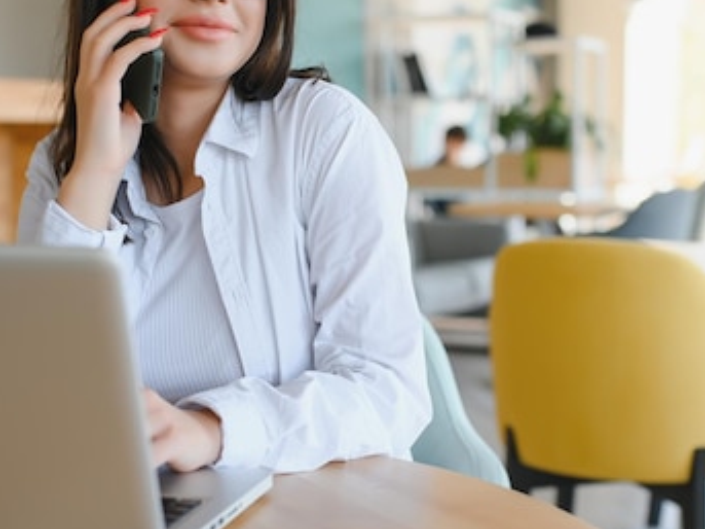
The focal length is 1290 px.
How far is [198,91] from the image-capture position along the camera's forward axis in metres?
1.60

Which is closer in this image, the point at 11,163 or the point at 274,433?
the point at 274,433

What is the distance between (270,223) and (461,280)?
17.2 feet

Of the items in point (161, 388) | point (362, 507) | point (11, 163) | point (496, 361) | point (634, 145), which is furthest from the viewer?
point (634, 145)

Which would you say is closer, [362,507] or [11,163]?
[362,507]

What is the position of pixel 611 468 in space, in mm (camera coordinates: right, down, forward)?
(577, 454, 2888)

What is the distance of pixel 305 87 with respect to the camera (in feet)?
5.26

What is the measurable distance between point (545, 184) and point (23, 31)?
4.34 metres

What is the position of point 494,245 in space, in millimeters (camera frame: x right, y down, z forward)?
(790, -103, 7188)

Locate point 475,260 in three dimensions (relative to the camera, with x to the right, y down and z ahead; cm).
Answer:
(69, -2, 721)

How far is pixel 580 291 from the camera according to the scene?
2.90 m

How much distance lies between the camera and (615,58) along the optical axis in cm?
1290

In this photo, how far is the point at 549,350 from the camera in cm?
294

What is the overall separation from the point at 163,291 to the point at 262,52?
0.33 m

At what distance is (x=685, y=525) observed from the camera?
2873 mm

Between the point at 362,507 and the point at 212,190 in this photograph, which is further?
the point at 212,190

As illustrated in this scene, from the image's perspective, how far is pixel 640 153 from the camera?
13.1 meters

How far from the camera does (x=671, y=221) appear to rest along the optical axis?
5.91 metres

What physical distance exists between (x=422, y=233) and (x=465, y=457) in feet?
19.1

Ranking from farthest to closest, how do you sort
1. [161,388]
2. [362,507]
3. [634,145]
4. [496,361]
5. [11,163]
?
[634,145], [11,163], [496,361], [161,388], [362,507]

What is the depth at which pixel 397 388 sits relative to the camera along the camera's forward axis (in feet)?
4.69

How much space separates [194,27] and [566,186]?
5.59 m

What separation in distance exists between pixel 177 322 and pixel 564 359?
62.4 inches
